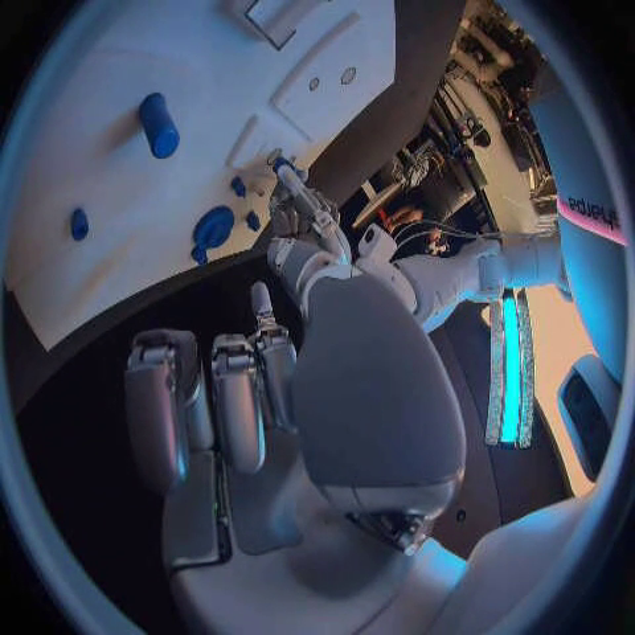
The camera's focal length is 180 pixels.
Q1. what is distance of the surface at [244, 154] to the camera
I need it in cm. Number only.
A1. 14.6

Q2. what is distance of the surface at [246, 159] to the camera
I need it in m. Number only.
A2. 0.154

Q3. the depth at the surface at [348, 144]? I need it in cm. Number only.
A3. 28.3

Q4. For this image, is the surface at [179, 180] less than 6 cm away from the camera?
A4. no

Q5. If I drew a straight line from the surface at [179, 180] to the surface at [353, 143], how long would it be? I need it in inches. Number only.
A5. 12.8

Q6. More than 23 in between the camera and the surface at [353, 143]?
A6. no

